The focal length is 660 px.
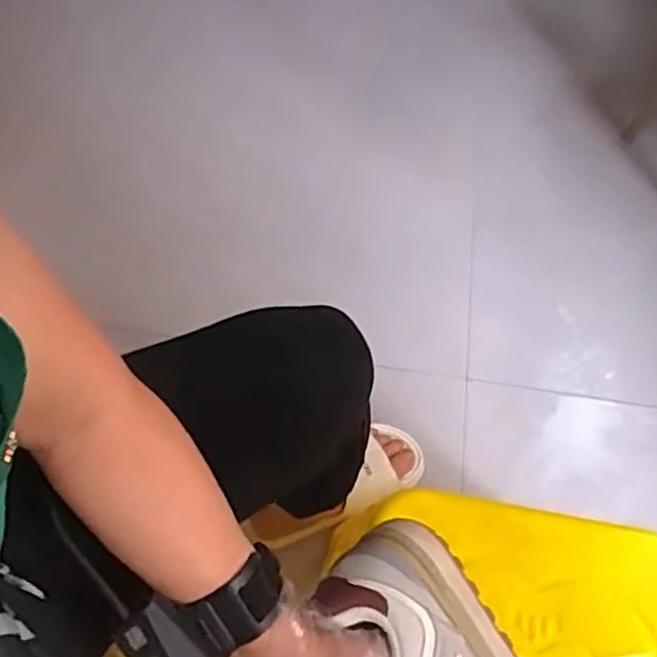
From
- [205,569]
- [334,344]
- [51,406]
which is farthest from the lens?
[334,344]

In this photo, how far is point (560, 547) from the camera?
0.523 m

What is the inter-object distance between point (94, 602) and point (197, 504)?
0.117 metres

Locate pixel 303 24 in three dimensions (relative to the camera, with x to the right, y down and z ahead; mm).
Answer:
(-52, -627, 1301)

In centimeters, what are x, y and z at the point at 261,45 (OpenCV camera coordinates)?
(-14.3, -60.6, 135.4)

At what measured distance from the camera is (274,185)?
4.603 feet

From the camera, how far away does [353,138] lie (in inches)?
51.94

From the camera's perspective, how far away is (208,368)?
480 millimetres

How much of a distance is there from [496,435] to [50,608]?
0.620 metres

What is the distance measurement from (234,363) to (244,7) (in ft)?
3.787

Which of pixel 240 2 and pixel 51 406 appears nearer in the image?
pixel 51 406

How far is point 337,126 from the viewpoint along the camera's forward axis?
1317mm

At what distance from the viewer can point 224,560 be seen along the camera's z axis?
0.391 metres

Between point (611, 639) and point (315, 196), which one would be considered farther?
point (315, 196)

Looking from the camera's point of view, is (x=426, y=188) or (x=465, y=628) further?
(x=426, y=188)

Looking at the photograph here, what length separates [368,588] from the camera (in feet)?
1.363

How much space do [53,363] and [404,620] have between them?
253mm

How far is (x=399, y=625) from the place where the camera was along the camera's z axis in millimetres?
406

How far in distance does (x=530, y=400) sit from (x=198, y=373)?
1.817 feet

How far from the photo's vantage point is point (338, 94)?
130.6 centimetres

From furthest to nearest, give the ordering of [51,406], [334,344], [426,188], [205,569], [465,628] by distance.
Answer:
[426,188]
[334,344]
[465,628]
[205,569]
[51,406]

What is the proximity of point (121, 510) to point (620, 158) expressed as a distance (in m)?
0.985

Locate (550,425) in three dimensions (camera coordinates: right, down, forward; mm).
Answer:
(292, 126, 882)
